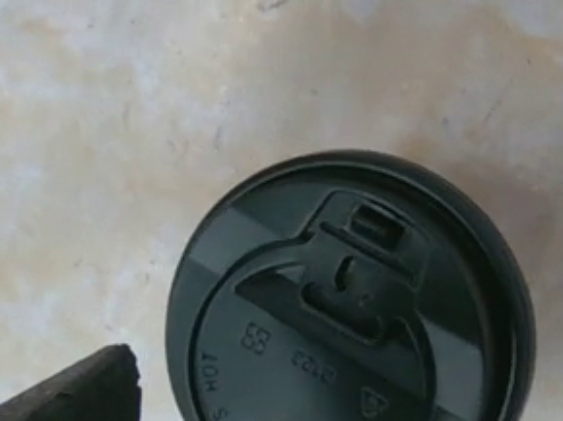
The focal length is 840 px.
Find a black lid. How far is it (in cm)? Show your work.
Pixel: (348, 295)
Endpoints: (167, 339), (532, 339)
Size in pixels = 532 - 167 = 365 px
Physical size ≈ 8.8 cm
Distance from the camera = focal length * physical size / size in pixels = 840 * 8.8 / 365 = 20.3 cm
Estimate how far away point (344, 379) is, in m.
0.19
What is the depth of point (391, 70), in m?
0.28
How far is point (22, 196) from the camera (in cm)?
32.8
